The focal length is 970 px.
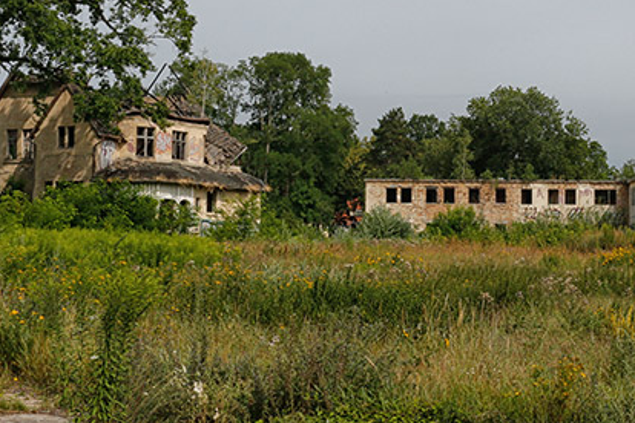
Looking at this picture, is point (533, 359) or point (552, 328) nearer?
point (533, 359)

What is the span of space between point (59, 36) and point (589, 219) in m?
29.2

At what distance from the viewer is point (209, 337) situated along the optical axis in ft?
28.9

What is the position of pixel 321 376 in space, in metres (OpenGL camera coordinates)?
(0.05, -1.31, -8.01)

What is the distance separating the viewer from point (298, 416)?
7.50 m

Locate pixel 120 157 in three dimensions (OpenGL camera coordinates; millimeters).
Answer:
(-8782, 2537, -45486)

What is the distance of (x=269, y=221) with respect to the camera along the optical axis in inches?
1266

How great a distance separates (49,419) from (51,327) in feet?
6.78

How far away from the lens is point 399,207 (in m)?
52.9

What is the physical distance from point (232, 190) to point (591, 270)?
3061cm

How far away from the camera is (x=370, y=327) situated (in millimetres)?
9616

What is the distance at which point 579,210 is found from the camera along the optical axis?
51.2 meters

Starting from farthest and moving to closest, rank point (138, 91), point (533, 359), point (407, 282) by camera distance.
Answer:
point (138, 91), point (407, 282), point (533, 359)

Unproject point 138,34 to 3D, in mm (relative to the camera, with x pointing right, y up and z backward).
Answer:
(-6124, 6158, -34299)

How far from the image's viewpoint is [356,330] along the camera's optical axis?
29.8ft

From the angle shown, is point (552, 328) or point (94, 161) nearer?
point (552, 328)

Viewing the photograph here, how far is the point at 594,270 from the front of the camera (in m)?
18.1

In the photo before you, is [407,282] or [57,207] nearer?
[407,282]

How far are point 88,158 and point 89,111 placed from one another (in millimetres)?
10759

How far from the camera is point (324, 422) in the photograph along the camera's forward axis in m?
7.38

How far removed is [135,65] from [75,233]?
47.0 ft

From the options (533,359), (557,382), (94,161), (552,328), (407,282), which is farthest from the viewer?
(94,161)

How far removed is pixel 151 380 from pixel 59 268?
7693mm
